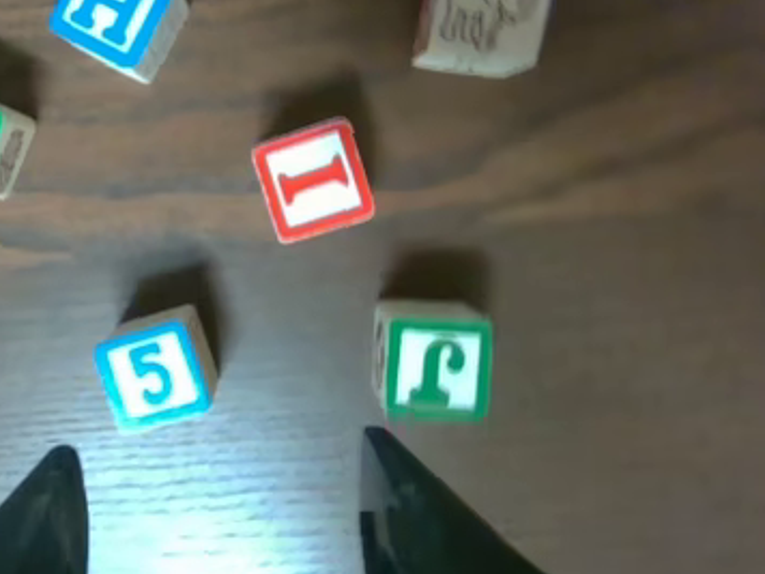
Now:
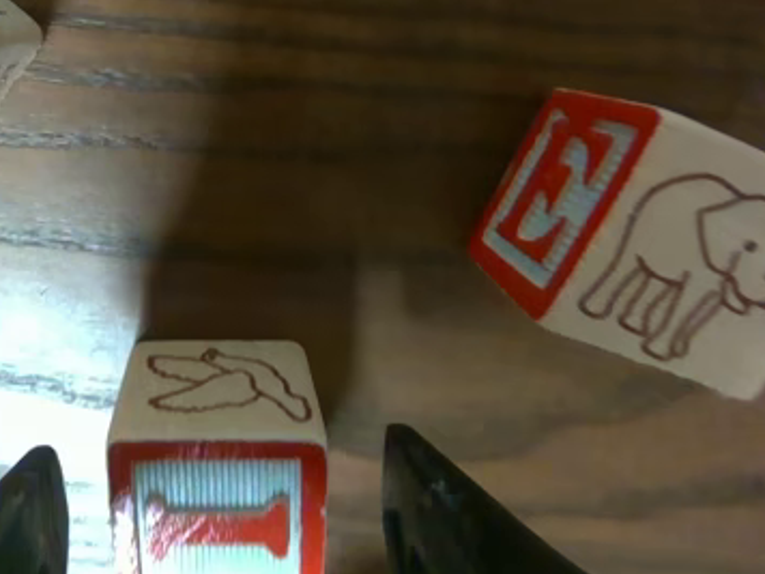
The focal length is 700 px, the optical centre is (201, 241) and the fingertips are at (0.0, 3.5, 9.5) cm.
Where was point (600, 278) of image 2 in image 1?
[445, 19]
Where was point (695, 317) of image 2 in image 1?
[493, 29]
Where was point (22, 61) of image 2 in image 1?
[184, 18]
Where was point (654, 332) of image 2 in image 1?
[477, 39]
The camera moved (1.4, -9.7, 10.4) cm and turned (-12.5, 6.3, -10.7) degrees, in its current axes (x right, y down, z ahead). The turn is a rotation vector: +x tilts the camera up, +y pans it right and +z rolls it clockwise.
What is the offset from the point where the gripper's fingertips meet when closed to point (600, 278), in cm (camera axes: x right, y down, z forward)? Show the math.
In image 1: (445, 19)
Lens distortion: small
With the camera's turn undone = (445, 19) rotated by (12.5, -6.3, 10.7) degrees = (433, -105)
Disparity in y = -105 − 278 = -383 px
Pixels from centre = -105 − 241 = -346 px
Depth = (focal length × move down − pixels from centre × move ahead) ÷ disparity = (700 × (-9.7) − (-346) × 10.4) ÷ (-383) = (-6790 − (-3598.4)) ÷ (-383) = -3191.6 ÷ (-383) = 8.3 cm
Right of the camera = (x − centre x) × depth ÷ focal length = (600 − 201) × 8.3 ÷ 700 = 4.7 cm
Down from the camera = (y − centre y) × depth ÷ focal length = (278 − 241) × 8.3 ÷ 700 = 0.4 cm
Offset = (right, down, depth) − fingertips = (4.7, 0.4, 8.3) − (0.0, 3.5, 9.5) = (4.7, -3.1, -1.2) cm
If I closed now, would that point be between the fingertips? no
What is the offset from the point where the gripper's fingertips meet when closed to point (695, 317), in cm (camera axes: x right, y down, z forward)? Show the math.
In image 1: (493, 29)
Lens distortion: small
With the camera's turn undone = (493, 29) rotated by (12.5, -6.3, 10.7) degrees = (477, -82)
Disparity in y = -82 − 317 = -399 px
Pixels from centre = -82 − 241 = -323 px
Depth = (focal length × move down − pixels from centre × move ahead) ÷ disparity = (700 × (-9.7) − (-323) × 10.4) ÷ (-399) = (-6790 − (-3359.2)) ÷ (-399) = -3430.8 ÷ (-399) = 8.6 cm
Right of the camera = (x − centre x) × depth ÷ focal length = (695 − 201) × 8.6 ÷ 700 = 6.1 cm
Down from the camera = (y − centre y) × depth ÷ focal length = (317 − 241) × 8.6 ÷ 700 = 0.9 cm
Offset = (right, down, depth) − fingertips = (6.1, 0.9, 8.6) − (0.0, 3.5, 9.5) = (6.1, -2.6, -0.9) cm
If I closed now, would that point be between the fingertips? no
